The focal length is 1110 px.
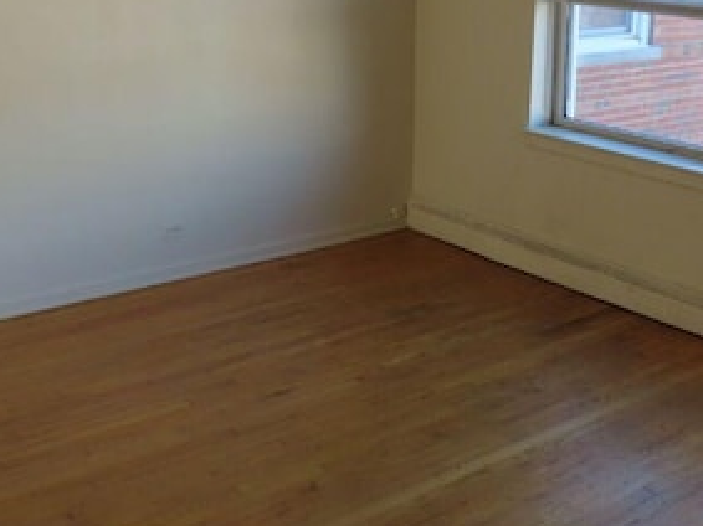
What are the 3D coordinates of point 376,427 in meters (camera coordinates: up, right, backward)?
(-0.55, 0.09, -3.82)

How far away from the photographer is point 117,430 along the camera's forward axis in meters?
3.84

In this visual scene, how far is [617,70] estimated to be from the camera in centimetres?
488

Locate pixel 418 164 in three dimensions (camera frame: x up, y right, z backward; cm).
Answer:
(52, 36, -589)

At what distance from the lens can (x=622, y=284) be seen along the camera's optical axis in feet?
15.9

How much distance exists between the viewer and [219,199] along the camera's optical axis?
5.25 metres

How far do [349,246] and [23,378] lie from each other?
1915 millimetres

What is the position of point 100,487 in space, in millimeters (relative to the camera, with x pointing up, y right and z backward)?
(-666, -741, -3501)

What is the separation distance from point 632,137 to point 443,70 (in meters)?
1.17

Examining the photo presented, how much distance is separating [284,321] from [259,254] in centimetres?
79

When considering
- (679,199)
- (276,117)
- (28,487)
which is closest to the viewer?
(28,487)

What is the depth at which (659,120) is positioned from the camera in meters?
4.71

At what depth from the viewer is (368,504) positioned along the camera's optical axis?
3.37 meters

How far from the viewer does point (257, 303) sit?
4922mm

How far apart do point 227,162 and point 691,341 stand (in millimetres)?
2242

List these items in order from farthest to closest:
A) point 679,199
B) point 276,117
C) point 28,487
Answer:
point 276,117 > point 679,199 > point 28,487

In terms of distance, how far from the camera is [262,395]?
13.4ft

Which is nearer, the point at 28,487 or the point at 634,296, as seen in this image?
the point at 28,487

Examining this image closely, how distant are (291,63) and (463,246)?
128 centimetres

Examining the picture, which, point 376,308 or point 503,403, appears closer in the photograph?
point 503,403

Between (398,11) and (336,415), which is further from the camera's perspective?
(398,11)

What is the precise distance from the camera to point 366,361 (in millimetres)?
4340

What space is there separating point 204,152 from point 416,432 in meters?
1.94
